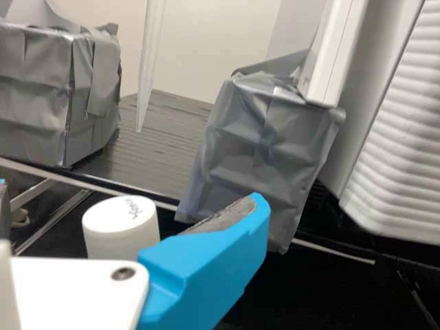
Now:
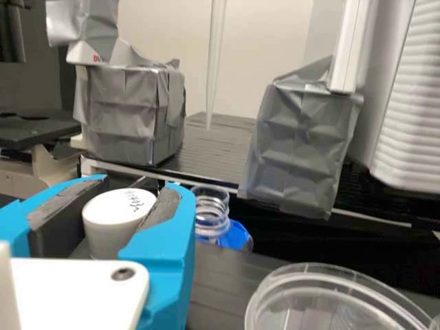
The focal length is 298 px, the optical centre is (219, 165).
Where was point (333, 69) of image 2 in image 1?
[311, 71]
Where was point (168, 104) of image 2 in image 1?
[91, 86]
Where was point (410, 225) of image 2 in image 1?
[374, 262]
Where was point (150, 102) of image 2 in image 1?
[61, 81]
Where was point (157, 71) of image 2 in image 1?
[72, 39]
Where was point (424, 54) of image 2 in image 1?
[433, 68]
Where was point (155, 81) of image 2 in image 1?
[68, 53]
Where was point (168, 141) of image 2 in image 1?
[91, 134]
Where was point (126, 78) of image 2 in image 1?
[26, 44]
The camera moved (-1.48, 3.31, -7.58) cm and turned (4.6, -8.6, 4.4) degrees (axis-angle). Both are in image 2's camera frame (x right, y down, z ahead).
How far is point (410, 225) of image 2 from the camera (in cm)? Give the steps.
Same point in image 1: (374, 262)
Lens distortion: small
With the camera's turn undone = (374, 262) rotated by (-4.6, 8.6, -4.4) degrees = (452, 285)
Shift in y = 285 − 225 = 60 px
Pixels from centre = 285 − 165 = 120 px
Depth = (focal length × move down − pixels from centre × move ahead) ÷ shift = (298 × 3.31 − 120 × (-7.58)) ÷ 60 = (986.38 − (-909.6)) ÷ 60 = 1895.98 ÷ 60 = 31.6 cm
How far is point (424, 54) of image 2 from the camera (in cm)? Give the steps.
Same point in image 1: (433, 68)
Lens distortion: too large to triangulate
Estimated depth ≈ 23.5 cm
